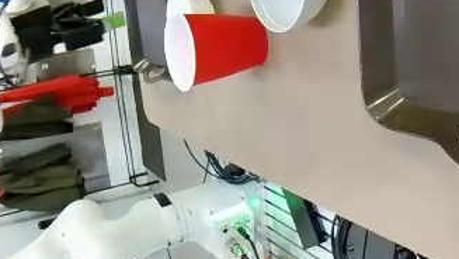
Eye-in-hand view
the red cup near (209,48) estimated length = 0.129 m
gripper opening for the red cup near (209,48) = 0.077 m
the red cup near (209,48) z distance from camera = 0.570 m
